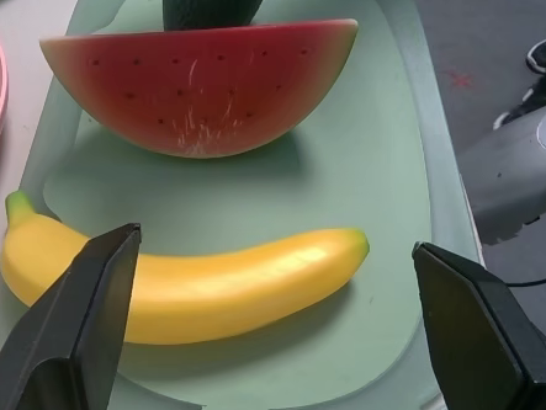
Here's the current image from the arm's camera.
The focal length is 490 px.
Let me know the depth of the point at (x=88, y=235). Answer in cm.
Somewhere near 20.5 cm.
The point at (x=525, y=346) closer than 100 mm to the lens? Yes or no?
yes
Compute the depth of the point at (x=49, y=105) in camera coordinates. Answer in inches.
I'd say 9.6 in.
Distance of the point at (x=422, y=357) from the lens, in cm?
I'd estimate 18.7 cm.
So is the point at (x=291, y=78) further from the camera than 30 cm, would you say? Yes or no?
no
